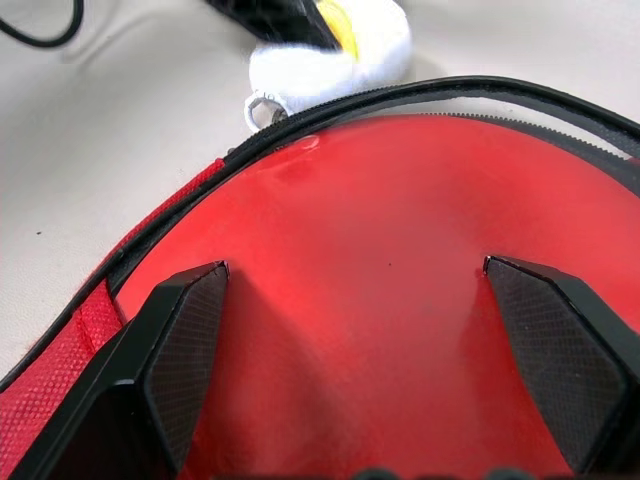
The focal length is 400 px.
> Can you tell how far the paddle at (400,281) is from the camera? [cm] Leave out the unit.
10.0
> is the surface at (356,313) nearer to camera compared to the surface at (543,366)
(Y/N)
N
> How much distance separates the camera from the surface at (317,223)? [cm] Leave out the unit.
10.9
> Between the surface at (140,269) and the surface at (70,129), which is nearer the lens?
surface at (140,269)
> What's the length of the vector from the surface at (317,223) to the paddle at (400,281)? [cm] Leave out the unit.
2.7
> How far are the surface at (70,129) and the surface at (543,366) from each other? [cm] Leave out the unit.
18.8
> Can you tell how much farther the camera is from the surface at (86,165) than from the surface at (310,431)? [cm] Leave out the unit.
7.1
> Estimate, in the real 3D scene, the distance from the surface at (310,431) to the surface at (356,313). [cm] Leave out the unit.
2.8
